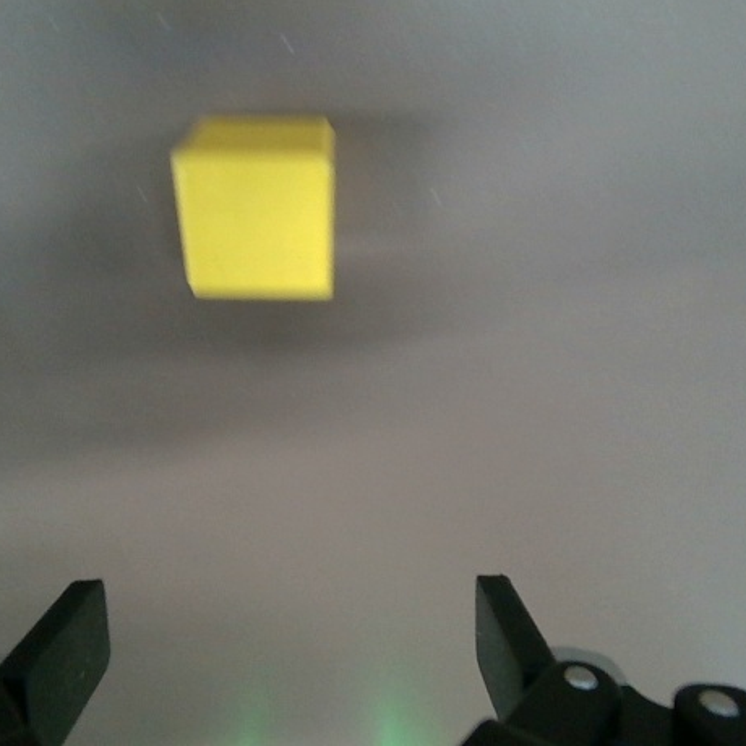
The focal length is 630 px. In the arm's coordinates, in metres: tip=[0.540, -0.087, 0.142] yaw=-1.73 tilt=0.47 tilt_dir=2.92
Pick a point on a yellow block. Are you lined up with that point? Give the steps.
Yellow block: at (252, 174)
Spot straight below the gripper: (315, 309)
Error right in the image ~ -0.017 m
Error up in the image ~ 0.076 m
Image right, in the arm's axes = (cos(yaw), sin(yaw)) = (cos(-1.73), sin(-1.73)) = (-0.159, -0.987)
Image up, in the arm's axes = (-sin(yaw), cos(yaw)) = (0.987, -0.159)
Move = error right * image right + error up * image up = -0.017 * (-0.159, -0.987) + 0.076 * (0.987, -0.159) = (0.078, 0.005) m
New position = tip + move = (0.540, -0.087) + (0.078, 0.005) = (0.618, -0.082) m
Distance to move = sqrt(0.078**2 + 0.005**2) = 0.078 m
Lined up (within 0.02 m)? 0.078 >= 0.02, so no
